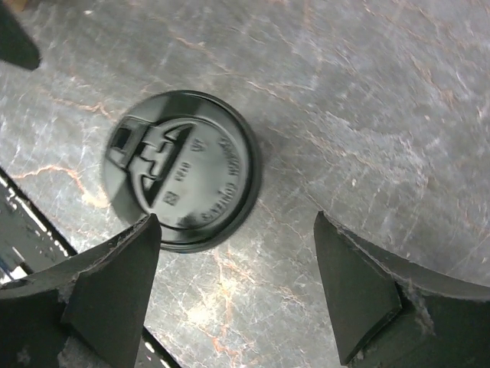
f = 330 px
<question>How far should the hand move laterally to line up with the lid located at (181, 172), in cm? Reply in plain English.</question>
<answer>I need to move sideways to line up with the lid located at (181, 172), and the move is 2.9cm left.</answer>
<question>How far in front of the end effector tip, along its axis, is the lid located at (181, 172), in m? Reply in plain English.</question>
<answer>Looking down the gripper's axis, the fingertips are behind the lid located at (181, 172) by 0.034m.</answer>
